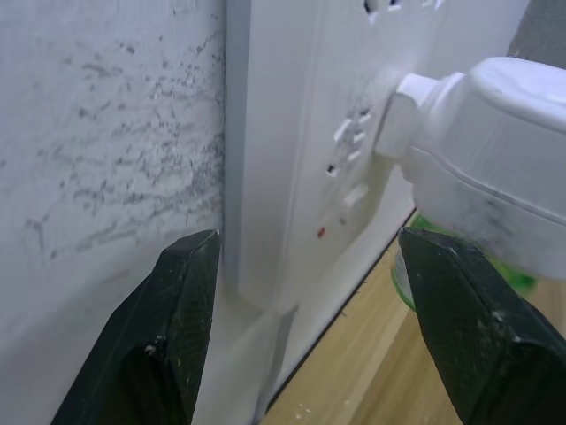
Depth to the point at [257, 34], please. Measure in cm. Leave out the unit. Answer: 7.9
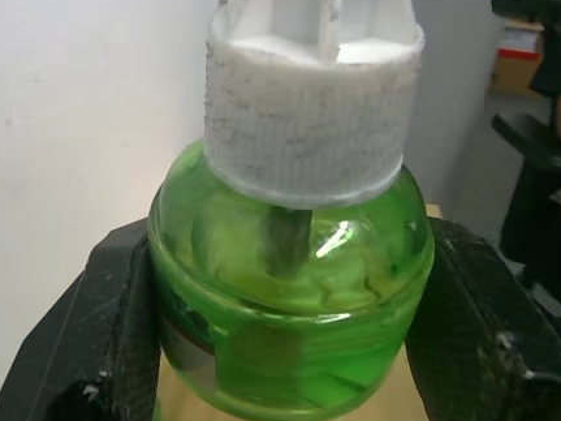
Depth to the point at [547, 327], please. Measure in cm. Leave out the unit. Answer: 6.6
